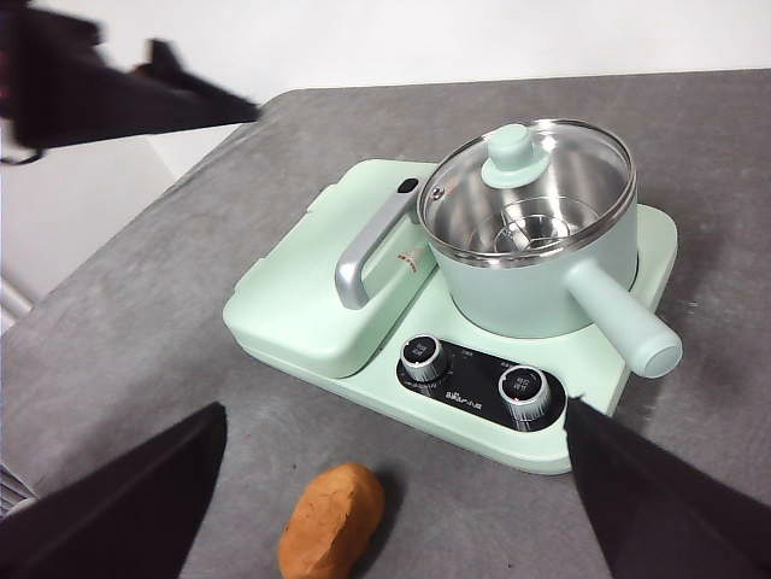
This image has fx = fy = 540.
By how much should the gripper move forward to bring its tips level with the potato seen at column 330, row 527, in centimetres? 18.6 centimetres
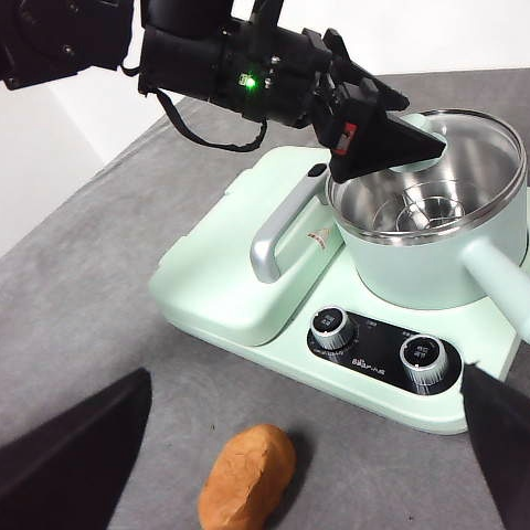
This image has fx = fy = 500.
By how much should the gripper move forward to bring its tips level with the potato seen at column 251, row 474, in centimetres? 19.1 centimetres
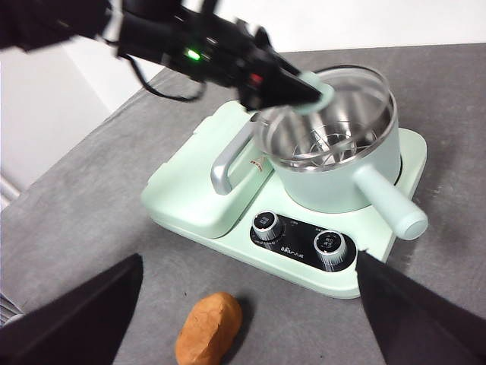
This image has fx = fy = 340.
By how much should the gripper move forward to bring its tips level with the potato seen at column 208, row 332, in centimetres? 18.6 centimetres
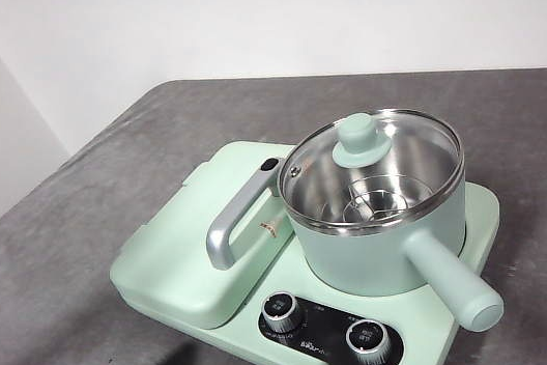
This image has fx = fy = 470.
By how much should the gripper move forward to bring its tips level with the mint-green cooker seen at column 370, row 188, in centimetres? 28.5 centimetres
